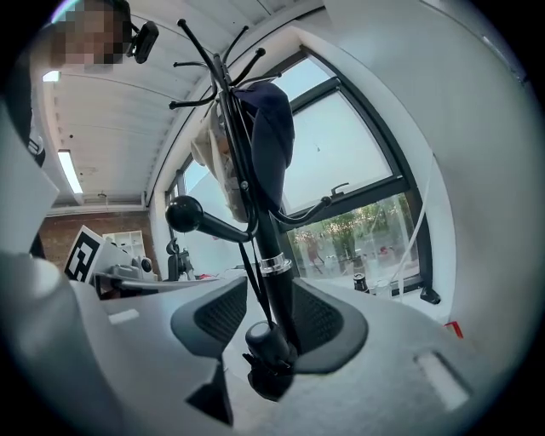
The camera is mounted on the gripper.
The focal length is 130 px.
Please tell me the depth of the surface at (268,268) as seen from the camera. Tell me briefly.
Looks like 16.9 centimetres.

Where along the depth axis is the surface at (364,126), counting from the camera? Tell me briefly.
It's about 61.4 centimetres away.

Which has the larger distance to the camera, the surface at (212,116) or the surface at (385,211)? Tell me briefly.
The surface at (385,211) lies farther out.

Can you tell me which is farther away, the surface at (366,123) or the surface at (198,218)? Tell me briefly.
It's the surface at (366,123).

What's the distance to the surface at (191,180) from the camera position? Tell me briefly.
The depth is 187.6 centimetres.

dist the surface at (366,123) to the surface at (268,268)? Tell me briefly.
About 98.9 centimetres apart.

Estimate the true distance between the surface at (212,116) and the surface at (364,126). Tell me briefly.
I'd say 90.8 centimetres.

